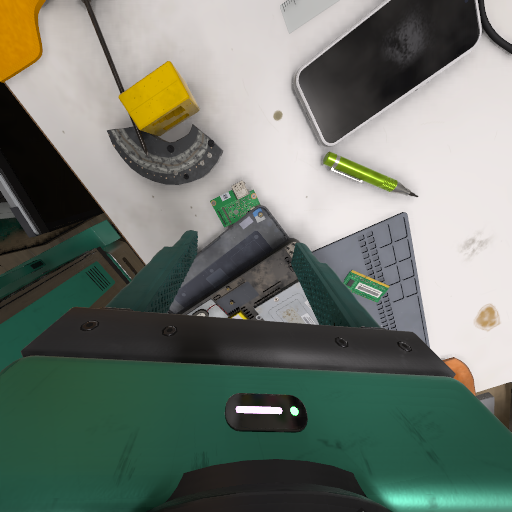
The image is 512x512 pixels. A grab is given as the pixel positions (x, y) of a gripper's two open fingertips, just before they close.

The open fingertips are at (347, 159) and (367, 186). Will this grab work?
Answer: No

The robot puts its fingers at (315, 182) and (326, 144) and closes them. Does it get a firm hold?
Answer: No

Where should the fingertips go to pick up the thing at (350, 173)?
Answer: [[361, 195], [380, 161]]

